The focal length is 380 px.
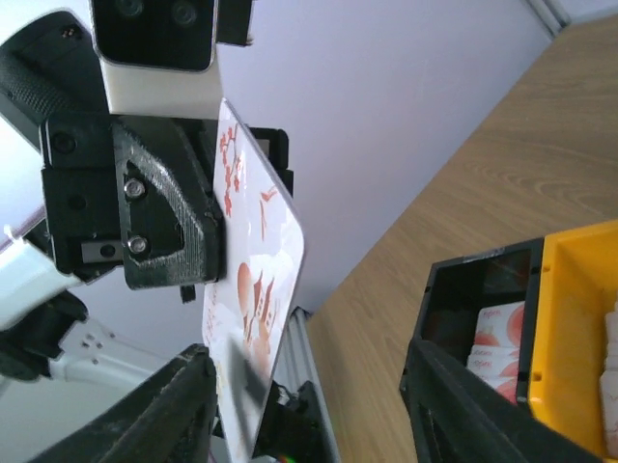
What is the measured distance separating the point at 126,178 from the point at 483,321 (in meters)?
0.38

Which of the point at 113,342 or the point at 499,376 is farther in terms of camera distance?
the point at 113,342

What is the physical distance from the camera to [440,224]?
58.4cm

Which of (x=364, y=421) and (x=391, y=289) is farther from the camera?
(x=391, y=289)

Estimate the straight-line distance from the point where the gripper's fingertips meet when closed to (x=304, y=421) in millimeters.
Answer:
452

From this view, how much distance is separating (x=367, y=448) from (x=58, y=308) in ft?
1.28

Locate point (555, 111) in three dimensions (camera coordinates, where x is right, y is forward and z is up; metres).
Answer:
(0.345, 0.526, 0.171)

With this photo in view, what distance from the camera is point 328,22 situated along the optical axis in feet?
2.02

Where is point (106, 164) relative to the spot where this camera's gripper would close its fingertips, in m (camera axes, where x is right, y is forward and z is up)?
(-0.080, 0.051, 0.060)

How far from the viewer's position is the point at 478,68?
67.7cm

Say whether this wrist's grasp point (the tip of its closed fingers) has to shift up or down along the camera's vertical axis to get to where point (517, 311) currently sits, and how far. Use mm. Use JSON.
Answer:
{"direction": "down", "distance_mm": 45}

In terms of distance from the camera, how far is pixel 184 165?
0.376ft

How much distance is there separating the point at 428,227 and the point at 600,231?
32.8cm

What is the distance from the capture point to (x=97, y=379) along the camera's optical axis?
1.409 feet

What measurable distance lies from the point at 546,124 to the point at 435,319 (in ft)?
1.14

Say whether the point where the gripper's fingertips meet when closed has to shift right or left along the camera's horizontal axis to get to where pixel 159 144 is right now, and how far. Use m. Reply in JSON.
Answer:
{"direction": "left", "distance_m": 0.049}

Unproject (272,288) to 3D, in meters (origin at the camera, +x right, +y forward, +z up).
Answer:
(-0.007, 0.066, -0.010)

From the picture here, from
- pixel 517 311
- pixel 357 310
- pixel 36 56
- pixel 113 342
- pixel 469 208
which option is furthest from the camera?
pixel 357 310

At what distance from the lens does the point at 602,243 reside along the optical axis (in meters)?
0.28

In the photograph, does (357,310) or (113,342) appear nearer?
(113,342)

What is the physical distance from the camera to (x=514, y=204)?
1.583ft

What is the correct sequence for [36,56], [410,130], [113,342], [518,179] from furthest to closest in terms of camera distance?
[410,130] > [518,179] > [113,342] > [36,56]

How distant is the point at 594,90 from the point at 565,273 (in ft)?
1.11

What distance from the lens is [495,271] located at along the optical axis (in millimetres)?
378

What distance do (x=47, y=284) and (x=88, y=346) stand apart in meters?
0.14

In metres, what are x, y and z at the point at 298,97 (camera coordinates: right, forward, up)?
(-0.020, 0.648, 0.232)

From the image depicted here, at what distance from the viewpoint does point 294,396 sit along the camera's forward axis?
1.971ft
